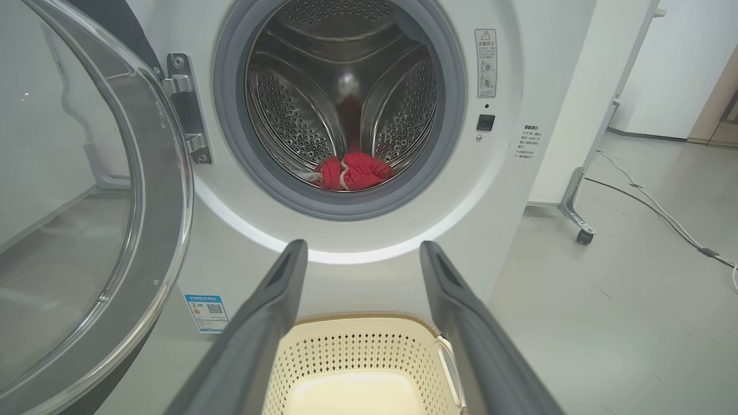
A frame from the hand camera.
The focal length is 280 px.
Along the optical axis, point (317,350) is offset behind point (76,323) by 0.241 m.
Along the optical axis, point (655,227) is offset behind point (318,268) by 0.637 m.
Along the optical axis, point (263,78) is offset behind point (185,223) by 0.351 m.
